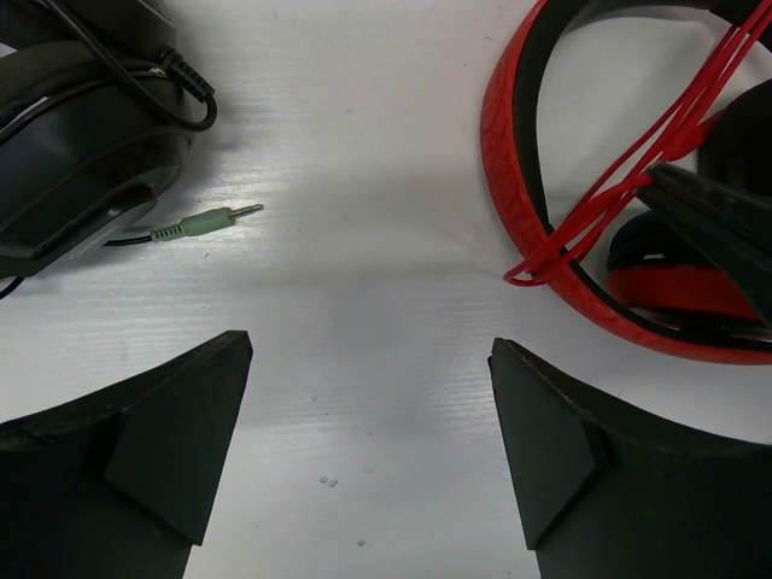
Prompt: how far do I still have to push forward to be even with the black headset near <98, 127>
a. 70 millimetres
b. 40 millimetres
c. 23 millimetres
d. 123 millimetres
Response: b.

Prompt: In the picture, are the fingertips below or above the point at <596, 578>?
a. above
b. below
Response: a.

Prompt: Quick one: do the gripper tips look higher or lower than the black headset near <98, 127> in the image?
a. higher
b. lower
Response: b.

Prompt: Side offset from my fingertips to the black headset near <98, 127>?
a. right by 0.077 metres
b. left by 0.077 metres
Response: b.

